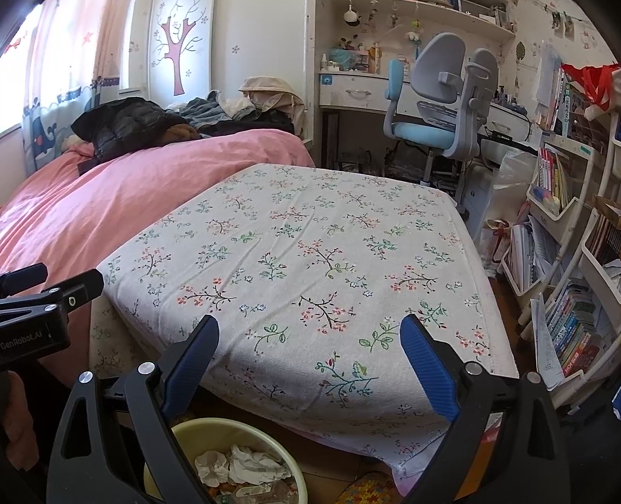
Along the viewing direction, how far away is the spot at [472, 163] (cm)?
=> From the lens, the spot at [472, 163] is about 105.2 centimetres away.
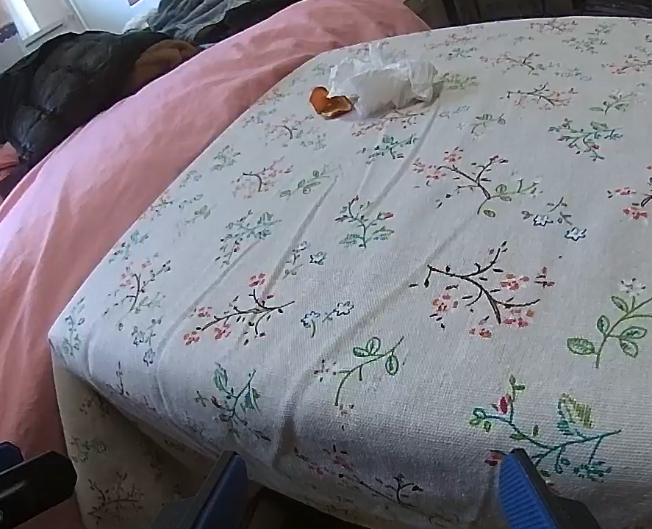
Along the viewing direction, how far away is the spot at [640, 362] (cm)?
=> From the lens, the spot at [640, 362] is about 11.5 centimetres away.
